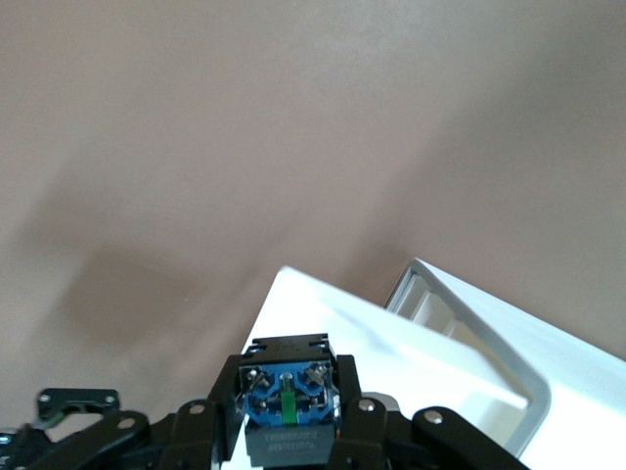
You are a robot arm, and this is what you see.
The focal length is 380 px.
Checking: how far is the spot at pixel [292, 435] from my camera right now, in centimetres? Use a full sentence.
From where the picture was taken, the spot at pixel [292, 435] is about 13.5 cm away.
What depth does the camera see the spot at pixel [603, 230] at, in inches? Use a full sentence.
In camera coordinates, the spot at pixel [603, 230] has a depth of 17.7 in.
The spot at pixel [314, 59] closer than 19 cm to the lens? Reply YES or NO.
NO
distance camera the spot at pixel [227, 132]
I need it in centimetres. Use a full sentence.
The spot at pixel [227, 132] sits 43.3 cm from the camera.
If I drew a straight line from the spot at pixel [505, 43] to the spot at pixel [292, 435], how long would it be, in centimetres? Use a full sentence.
The 3D distance between the spot at pixel [505, 43] and the spot at pixel [292, 435] comes to 45.0 cm.
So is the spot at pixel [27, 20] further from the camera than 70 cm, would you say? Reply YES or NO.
NO
